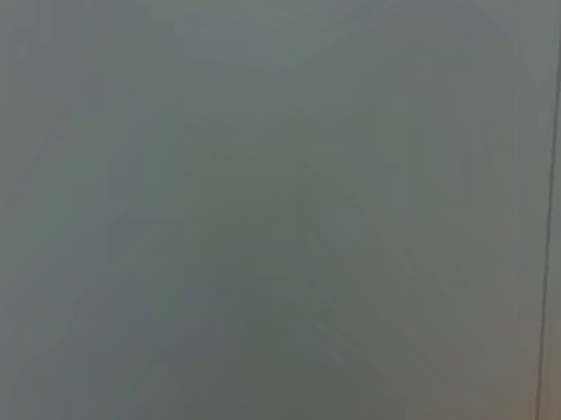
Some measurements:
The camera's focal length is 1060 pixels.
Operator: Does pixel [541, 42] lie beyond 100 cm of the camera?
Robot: no
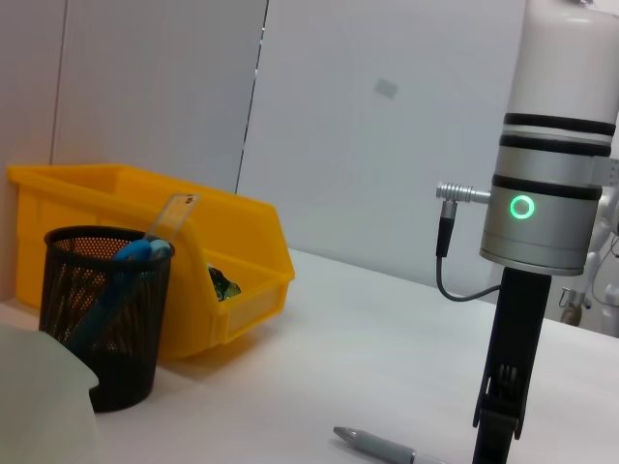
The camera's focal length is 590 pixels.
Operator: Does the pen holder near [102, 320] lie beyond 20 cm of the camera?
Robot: yes
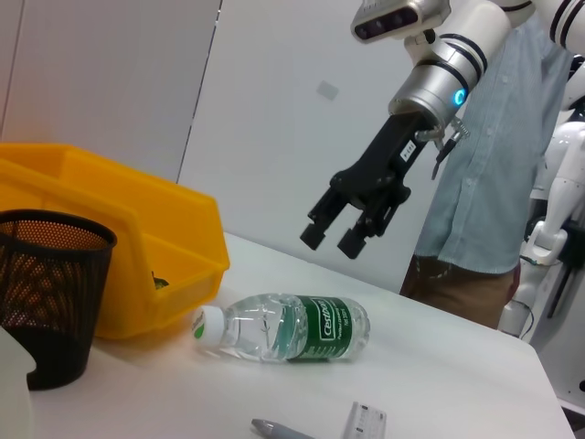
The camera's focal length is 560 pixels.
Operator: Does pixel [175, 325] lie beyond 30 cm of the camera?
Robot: yes
